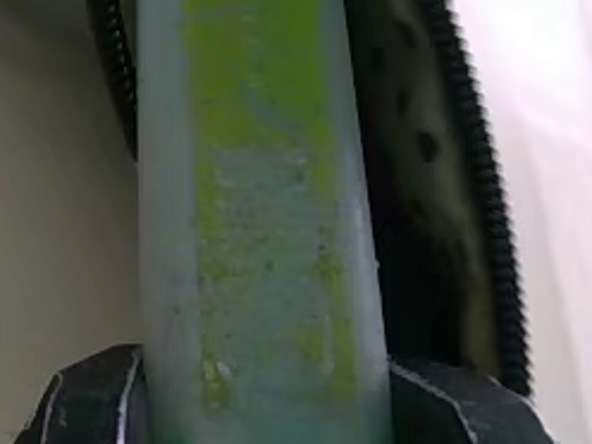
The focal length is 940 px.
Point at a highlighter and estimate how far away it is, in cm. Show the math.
Location: (249, 182)
Endpoints: (144, 362), (385, 357)
Size in the image = sqrt((385 - 144)^2 + (362 - 357)^2) = 241 px
Real size: about 2.4 cm
Distance = focal length * real size / size in the image = 940 * 2.4 / 241 = 9.4 cm
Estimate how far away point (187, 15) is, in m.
0.107
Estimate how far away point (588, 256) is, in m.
0.245
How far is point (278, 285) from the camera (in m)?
0.094
